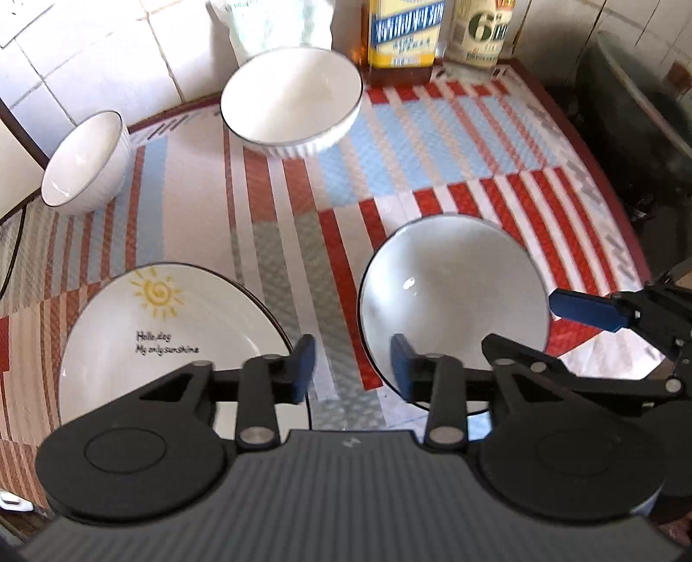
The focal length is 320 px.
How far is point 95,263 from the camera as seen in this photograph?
0.241 m

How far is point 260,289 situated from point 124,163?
0.189 m

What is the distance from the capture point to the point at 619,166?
0.889ft

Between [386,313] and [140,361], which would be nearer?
[386,313]

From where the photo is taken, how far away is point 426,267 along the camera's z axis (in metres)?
0.185

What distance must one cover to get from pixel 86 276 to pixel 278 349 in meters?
0.225

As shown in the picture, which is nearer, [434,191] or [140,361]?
[140,361]

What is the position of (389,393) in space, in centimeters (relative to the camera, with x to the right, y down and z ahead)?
(2.7, 8.4, 20.8)

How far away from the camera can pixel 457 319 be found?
18.2 cm

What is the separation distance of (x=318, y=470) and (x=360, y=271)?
0.191 m

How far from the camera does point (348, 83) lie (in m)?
0.235

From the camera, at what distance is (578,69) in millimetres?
287

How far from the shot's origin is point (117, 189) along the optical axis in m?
0.260

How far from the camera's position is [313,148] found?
0.760 feet

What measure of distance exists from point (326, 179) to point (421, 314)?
14.6 cm

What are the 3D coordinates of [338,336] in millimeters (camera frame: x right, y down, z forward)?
(-8, 47, 223)

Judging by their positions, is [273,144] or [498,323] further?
[273,144]
